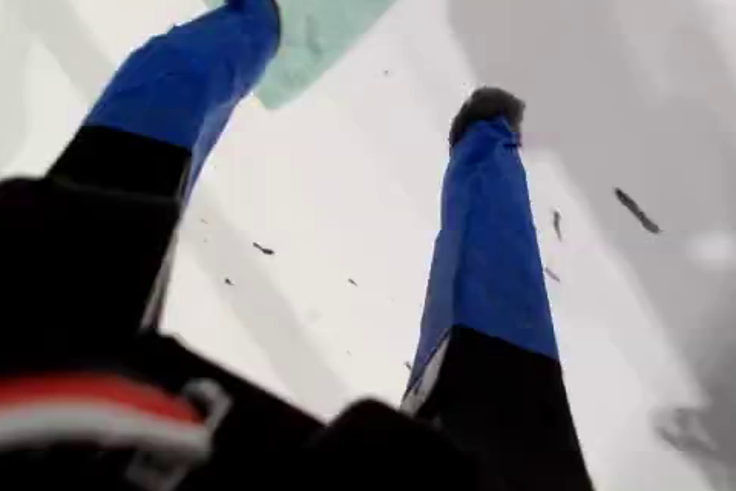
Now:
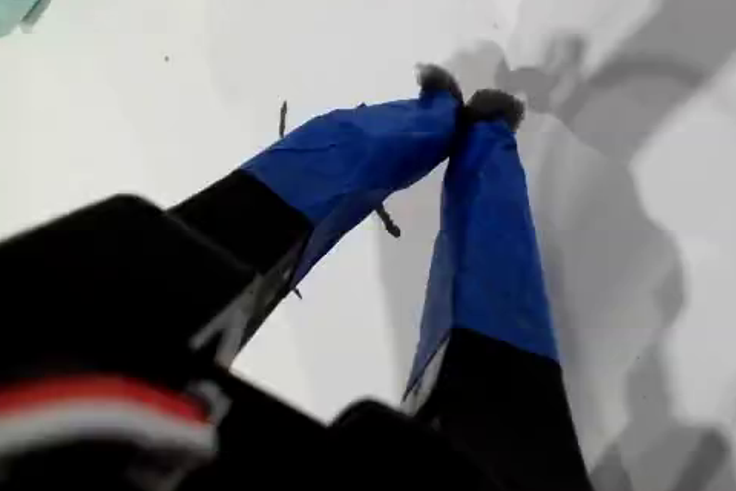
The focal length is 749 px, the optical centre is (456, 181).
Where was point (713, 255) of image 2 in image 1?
out of view
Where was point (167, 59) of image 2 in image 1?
[386, 73]
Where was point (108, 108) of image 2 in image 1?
[332, 126]
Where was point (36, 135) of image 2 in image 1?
[262, 154]
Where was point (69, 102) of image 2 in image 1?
[291, 122]
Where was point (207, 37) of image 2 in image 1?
[427, 54]
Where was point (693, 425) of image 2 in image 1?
out of view
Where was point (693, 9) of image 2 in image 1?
out of view
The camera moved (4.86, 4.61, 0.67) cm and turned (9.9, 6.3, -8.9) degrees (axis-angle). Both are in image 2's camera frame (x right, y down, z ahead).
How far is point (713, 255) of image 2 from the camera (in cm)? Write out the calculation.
Same point in image 1: out of view, so can't triangulate
Depth ≈ 18.6 cm
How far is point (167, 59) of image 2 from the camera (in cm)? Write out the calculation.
Same point in image 1: (386, 73)
Lens distortion: small
With the camera's turn undone = (386, 73) rotated by (-9.9, -6.3, 8.9) degrees = (311, 186)
Shift in x = 311 - 167 = 144 px
Pixels from centre = 311 - 456 = -145 px
Depth = (focal length · move right - pixels from centre · move ahead) / shift = (749 · 4.86 - (-145) · 0.67) / 144 = (3640.14 - (-97.15)) / 144 = 3737.29 / 144 = 26.0 cm
